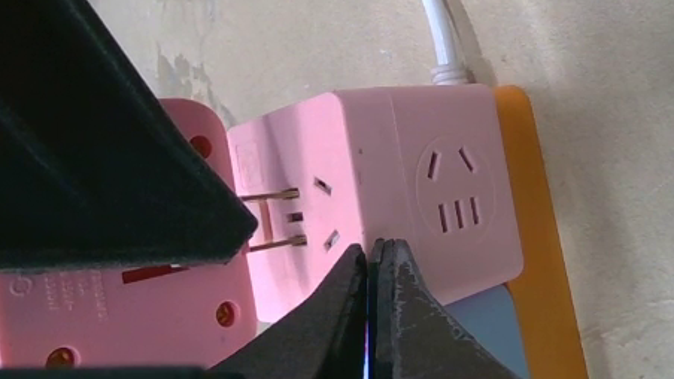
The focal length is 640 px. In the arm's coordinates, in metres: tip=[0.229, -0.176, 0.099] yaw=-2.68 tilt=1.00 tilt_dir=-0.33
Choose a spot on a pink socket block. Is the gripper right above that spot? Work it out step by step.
Pink socket block: pixel (385, 157)
Going straight down, the gripper lands at: (481, 222)
Offset right in the image ≈ -0.011 m
Offset up in the image ≈ 0.020 m
Image right, in the arm's axes = (cos(yaw), sin(yaw)) = (cos(-2.68), sin(-2.68)) = (-0.895, -0.445)
Image up, in the arm's axes = (-sin(yaw), cos(yaw)) = (0.445, -0.895)
Move = offset right × image right + offset up × image up = -0.011 × (-0.895, -0.445) + 0.020 × (0.445, -0.895) = (0.019, -0.013) m
Target = tip + move = (0.229, -0.176) + (0.019, -0.013) = (0.248, -0.189) m
Distance to move = √(0.019² + (-0.013)²) = 0.023 m
Lined up (within 0.02 m)? 0.023 ≥ 0.02, so no
